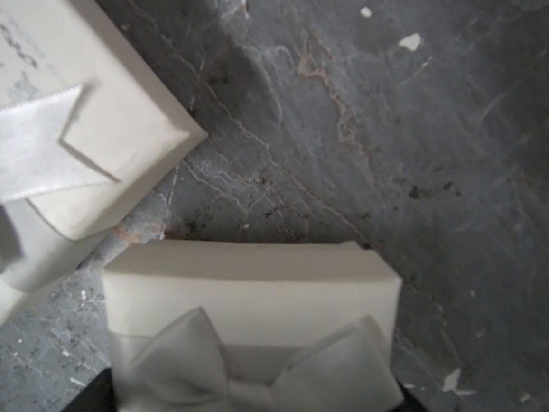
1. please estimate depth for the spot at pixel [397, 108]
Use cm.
10.3 centimetres
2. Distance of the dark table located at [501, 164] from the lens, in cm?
10.7 centimetres
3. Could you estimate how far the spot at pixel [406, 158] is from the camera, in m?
0.106 metres
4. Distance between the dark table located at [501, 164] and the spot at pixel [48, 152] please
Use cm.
12.9 centimetres
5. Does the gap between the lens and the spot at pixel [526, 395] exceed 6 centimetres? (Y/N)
Y
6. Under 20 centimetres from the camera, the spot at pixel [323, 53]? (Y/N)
Y
